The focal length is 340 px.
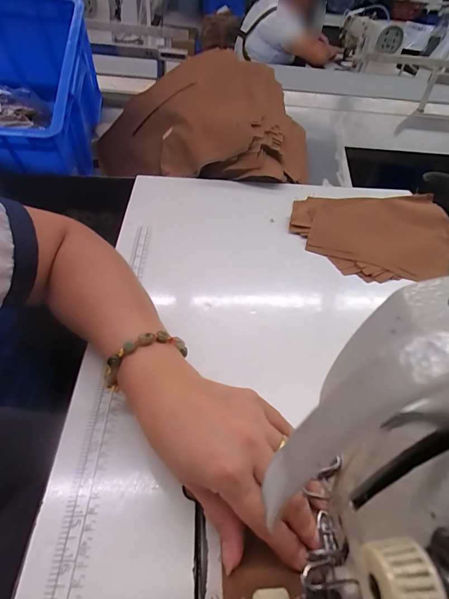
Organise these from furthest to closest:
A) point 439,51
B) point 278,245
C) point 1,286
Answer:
point 439,51, point 278,245, point 1,286

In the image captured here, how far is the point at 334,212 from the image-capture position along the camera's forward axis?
55.9cm

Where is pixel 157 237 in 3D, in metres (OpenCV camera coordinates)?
(-0.130, -0.121, 0.669)

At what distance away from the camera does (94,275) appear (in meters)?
0.318

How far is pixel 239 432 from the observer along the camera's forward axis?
0.225 m

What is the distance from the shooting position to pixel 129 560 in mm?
227

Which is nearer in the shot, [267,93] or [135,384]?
[135,384]

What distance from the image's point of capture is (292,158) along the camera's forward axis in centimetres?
67.1

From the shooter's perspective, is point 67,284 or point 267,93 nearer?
point 67,284

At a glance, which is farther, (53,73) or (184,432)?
(53,73)

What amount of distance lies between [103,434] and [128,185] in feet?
1.556

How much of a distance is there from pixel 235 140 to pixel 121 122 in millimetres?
335

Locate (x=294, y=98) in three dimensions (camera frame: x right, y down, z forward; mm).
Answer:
(179, -514, 876)

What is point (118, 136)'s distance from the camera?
0.763 meters

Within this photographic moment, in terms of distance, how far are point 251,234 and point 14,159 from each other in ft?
1.401

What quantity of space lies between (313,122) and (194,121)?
391 mm

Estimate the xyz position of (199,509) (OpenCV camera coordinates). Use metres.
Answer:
(-0.018, 0.155, 0.253)

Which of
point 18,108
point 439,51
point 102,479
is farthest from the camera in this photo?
point 439,51

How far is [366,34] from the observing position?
5.461 feet

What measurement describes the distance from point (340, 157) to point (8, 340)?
0.905 metres

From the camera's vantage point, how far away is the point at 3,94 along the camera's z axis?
70.7cm

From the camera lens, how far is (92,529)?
0.782 ft

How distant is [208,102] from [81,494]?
2.114 feet
